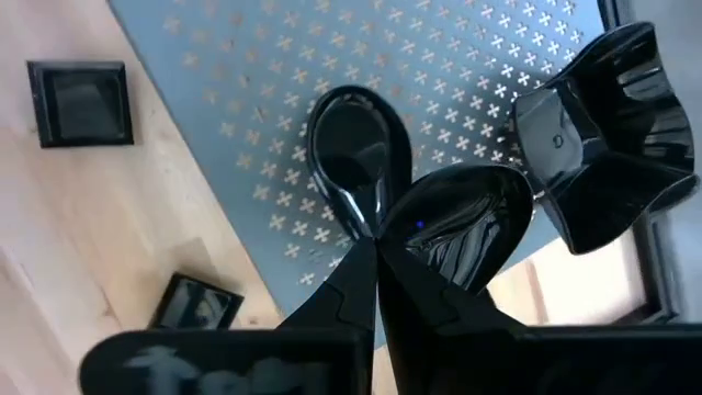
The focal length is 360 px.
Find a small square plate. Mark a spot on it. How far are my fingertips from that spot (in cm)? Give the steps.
Where the fingertips would meet: at (382, 257), depth ≈ 10.9 cm
Small square plate: at (79, 88), depth ≈ 26.2 cm
Ahead = object depth - fingertip depth = 26.2 - 10.9 = 15.3 cm
Right of the fingertips ≈ -21.1 cm
Down from the fingertips ≈ -9.9 cm
Total distance = √(ahead² + right² + down²) = √(15.3² + (-21.1)² + (-9.9)²) = 27.9 cm
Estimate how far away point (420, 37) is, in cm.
17.5
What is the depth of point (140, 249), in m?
0.297
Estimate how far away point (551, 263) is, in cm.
40.6
